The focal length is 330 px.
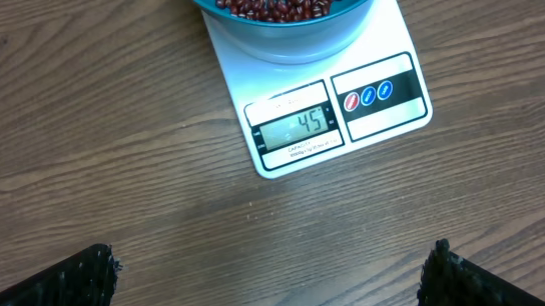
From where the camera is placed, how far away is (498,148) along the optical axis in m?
0.28

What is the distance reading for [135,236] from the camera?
274 mm

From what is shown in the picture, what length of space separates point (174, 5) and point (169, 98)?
8.3 centimetres

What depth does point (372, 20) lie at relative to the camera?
10.14 inches

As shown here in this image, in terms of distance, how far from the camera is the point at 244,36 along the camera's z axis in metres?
0.23

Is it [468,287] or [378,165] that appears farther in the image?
[378,165]

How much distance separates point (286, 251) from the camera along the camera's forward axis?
27.3cm

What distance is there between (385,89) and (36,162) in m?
0.30

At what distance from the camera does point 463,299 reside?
78mm

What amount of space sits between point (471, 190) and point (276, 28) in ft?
0.71

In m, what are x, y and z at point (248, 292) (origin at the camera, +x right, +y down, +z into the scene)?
(-0.020, 0.116, 0.272)

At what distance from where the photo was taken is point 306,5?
9.36 inches

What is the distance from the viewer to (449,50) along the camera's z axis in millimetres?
280

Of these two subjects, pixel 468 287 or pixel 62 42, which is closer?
pixel 468 287

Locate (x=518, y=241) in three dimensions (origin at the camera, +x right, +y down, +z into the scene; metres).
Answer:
(0.209, 0.075, 0.274)

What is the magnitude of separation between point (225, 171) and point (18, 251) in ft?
0.61

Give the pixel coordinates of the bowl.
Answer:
(284, 37)
